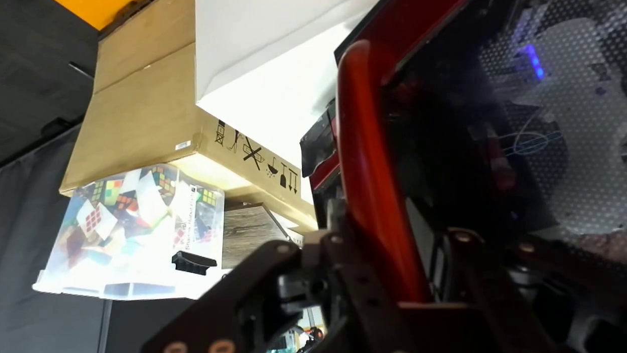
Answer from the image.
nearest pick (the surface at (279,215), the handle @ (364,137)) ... The handle @ (364,137).
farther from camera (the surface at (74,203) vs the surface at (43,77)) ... The surface at (43,77).
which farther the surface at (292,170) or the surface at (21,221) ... The surface at (21,221).
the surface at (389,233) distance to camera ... 5.2 inches.
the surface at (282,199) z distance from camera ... 42.6 inches.
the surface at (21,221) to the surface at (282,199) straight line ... 53.5 inches.
